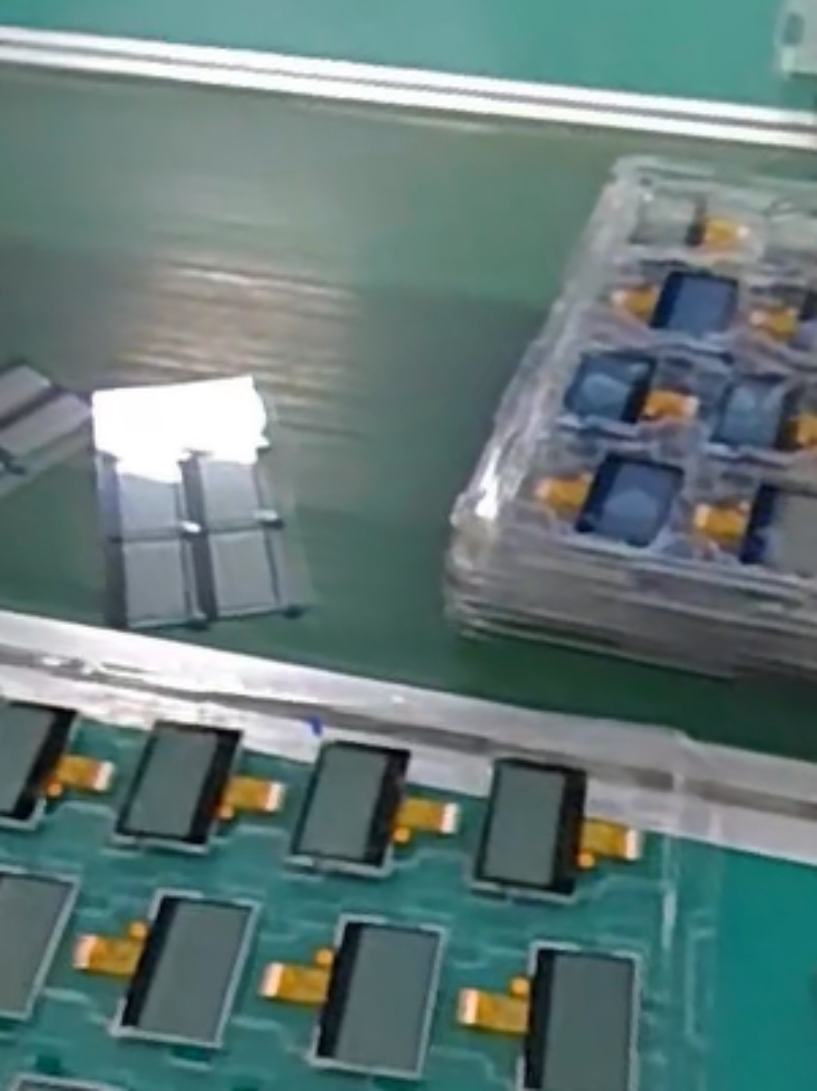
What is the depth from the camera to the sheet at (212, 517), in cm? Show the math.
Edges: (185, 381), (207, 623)
True span across the line of sight ≈ 9.5 cm
Span in pixels = sqrt((207 - 185)^2 + (623 - 381)^2) = 243 px
Focal length ≈ 1570 px
Distance from the camera = focal length * true span / span in pixels = 1570 * 9.5 / 243 = 61.4 cm
